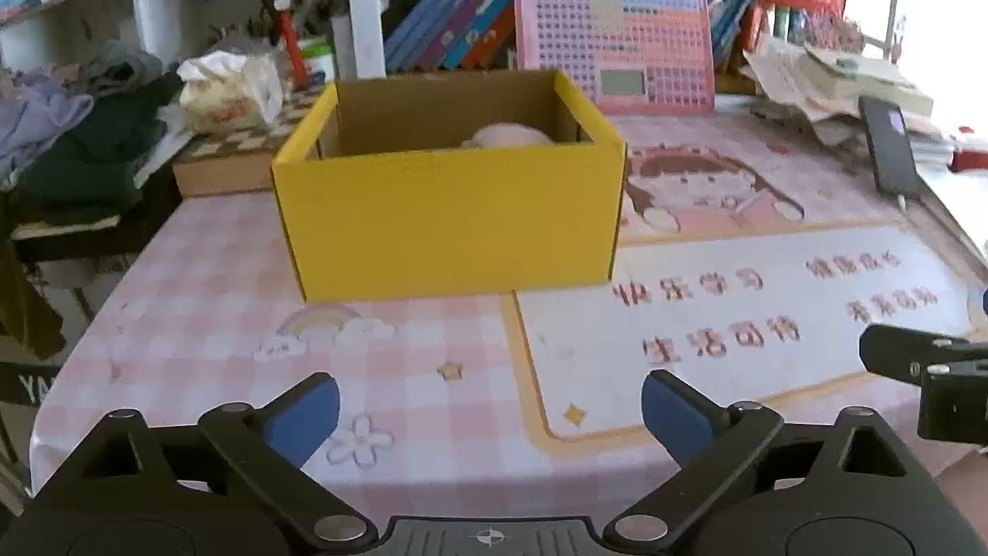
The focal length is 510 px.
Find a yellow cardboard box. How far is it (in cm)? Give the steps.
Location: (389, 211)
Opposite edges: (276, 194), (624, 174)
Apparent span = √((624 - 276)² + (194 - 174)²) = 349 px
Real span ≈ 23.9 cm
Depth = focal length × real span / apparent span = 510 × 23.9 / 349 = 34.9 cm
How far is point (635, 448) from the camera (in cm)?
27.1
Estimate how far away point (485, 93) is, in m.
0.51
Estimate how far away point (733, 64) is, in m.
0.81
